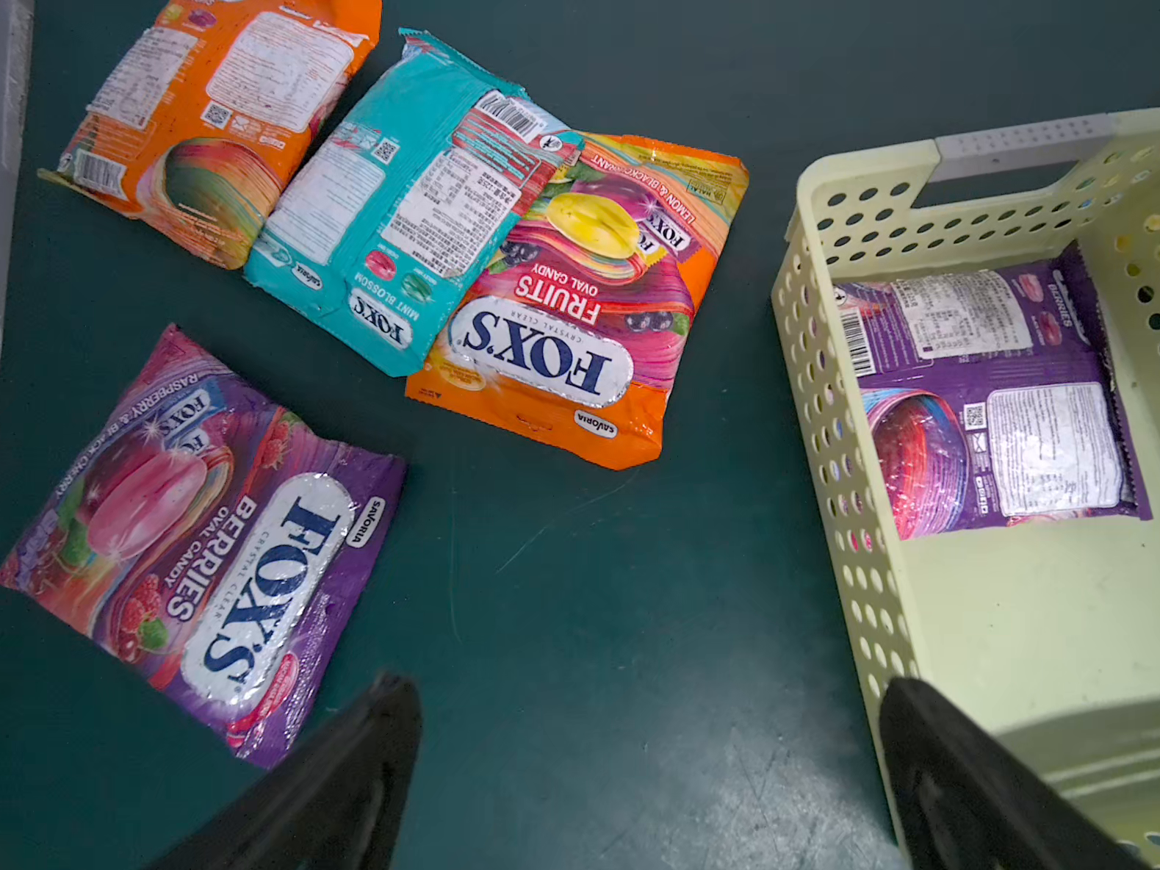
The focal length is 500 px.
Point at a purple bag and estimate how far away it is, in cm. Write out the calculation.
Location: (197, 541)
Opposite edges: (87, 445), (344, 624)
Size in pixels = √((344 - 87)² + (624 - 445)²) = 313 px
Actual size ≈ 14.2 cm
Depth = focal length · actual size / size in pixels = 500 · 14.2 / 313 = 22.7 cm
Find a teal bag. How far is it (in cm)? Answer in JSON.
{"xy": [402, 222], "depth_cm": 25.3}
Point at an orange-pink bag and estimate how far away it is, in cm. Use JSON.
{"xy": [564, 306], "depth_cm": 25.2}
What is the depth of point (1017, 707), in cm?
23.3
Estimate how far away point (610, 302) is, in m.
0.256
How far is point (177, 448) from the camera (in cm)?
23.1
